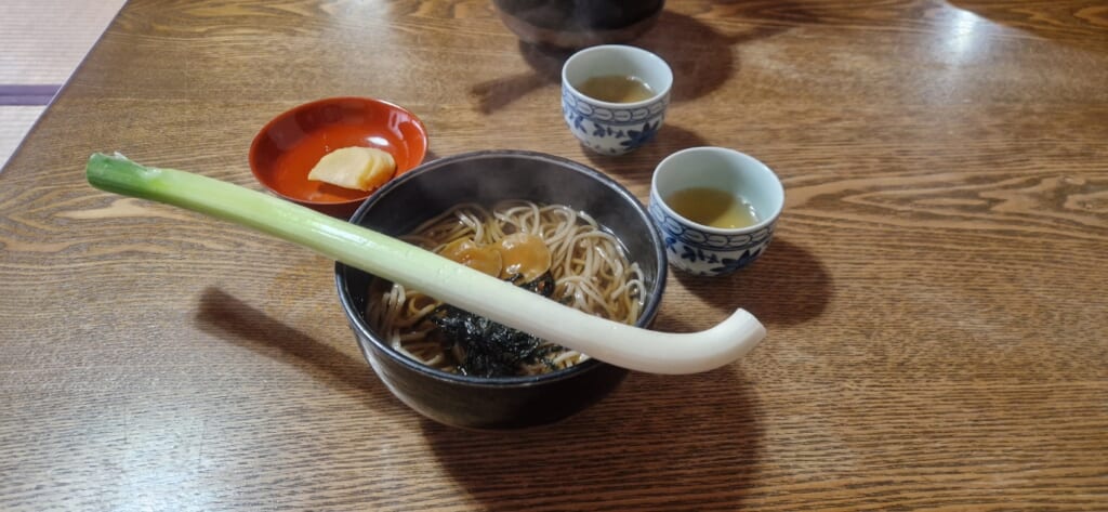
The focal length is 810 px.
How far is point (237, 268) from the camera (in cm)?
48.6
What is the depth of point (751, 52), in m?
0.660
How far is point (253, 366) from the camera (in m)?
0.436
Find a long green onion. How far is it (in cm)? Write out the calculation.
Pixel: (430, 270)
Endpoints: (92, 165), (735, 358)
Apparent size = √((735 − 92)² + (358 − 165)²) = 671 px
Actual size ≈ 30.0 cm
Depth = focal length × actual size / apparent size = 810 × 30.0 / 671 = 36.2 cm
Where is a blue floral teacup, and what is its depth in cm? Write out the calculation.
Pixel: (714, 208)
Endpoints: (650, 187), (774, 227)
Apparent size = √((774 − 650)² + (227 − 187)²) = 130 px
Actual size ≈ 7.9 cm
Depth = focal length × actual size / apparent size = 810 × 7.9 / 130 = 49.2 cm
